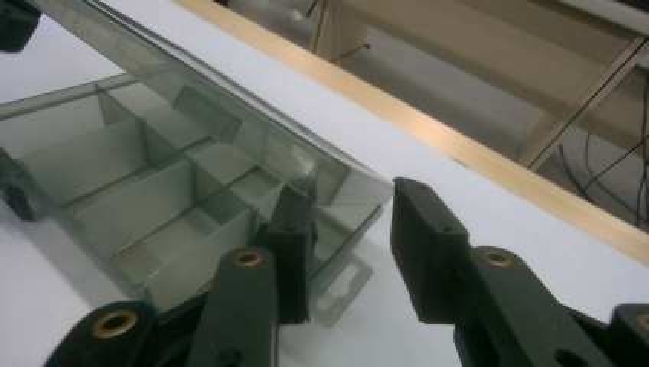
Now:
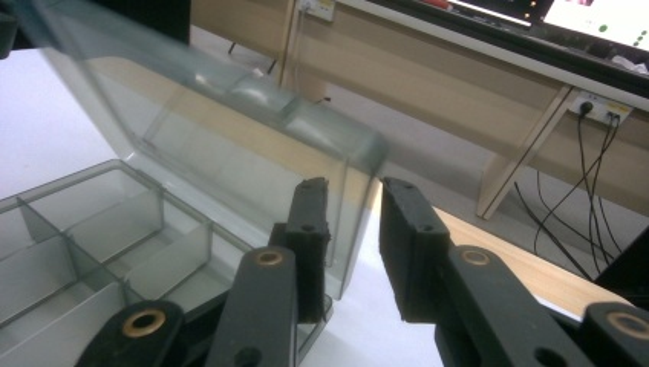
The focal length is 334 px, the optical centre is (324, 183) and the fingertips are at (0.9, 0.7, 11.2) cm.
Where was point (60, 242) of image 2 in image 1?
[134, 125]
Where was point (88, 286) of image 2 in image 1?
[156, 173]
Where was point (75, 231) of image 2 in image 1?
[148, 117]
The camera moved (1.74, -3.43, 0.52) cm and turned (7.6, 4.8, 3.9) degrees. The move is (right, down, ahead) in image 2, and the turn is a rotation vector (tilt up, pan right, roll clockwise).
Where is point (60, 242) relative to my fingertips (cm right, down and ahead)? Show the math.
Match in image 1: (134, 125)
Lens distortion: small
Corrected for the turn = (134, 125) rotated by (-7.6, -4.8, -3.9) degrees = (95, 182)
Disparity in y = 182 - 242 = -60 px
Pixels from centre = 182 - 183 = -1 px
Depth = (focal length * move down - pixels from centre * move ahead) / disparity = (334 * (-3.43) - (-1) * 0.52) / (-60) = (-1145.62 - (-0.52)) / (-60) = -1145.1 / (-60) = 19.1 cm
Right of the camera = (x - centre x) * depth / focal length = (60 - 324) * 19.1 / 334 = -15.1 cm
Down from the camera = (y - centre y) * depth / focal length = (242 - 183) * 19.1 / 334 = 3.4 cm
Offset = (right, down, depth) - fingertips = (-15.1, 3.4, 19.1) - (0.9, 0.7, 11.2) = (-16.0, 2.7, 7.9) cm
Between the fingers? no
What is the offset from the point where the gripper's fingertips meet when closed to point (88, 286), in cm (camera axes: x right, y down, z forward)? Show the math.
Match in image 1: (156, 173)
Lens distortion: small
Corrected for the turn = (156, 173) rotated by (-7.6, -4.8, -3.9) degrees = (119, 231)
Disparity in y = 231 - 286 = -55 px
Pixels from centre = 231 - 183 = 48 px
Depth = (focal length * move down - pixels from centre * move ahead) / disparity = (334 * (-3.43) - 48 * 0.52) / (-55) = (-1145.62 - 24.96) / (-55) = -1170.58 / (-55) = 21.3 cm
Right of the camera ~ -15.3 cm
Down from the camera ~ 6.6 cm
Offset = (right, down, depth) - fingertips = (-15.3, 6.6, 21.3) - (0.9, 0.7, 11.2) = (-16.2, 5.9, 10.1) cm
Between the fingers? no
